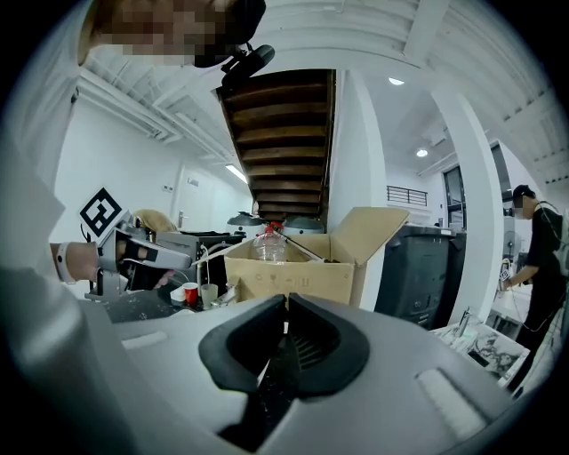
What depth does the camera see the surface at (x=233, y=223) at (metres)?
1.626
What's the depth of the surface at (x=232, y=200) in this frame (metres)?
3.854
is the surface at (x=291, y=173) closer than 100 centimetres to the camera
No
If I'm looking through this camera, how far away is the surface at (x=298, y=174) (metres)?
1.900
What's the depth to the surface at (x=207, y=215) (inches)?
116.1
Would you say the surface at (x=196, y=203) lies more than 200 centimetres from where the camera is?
Yes
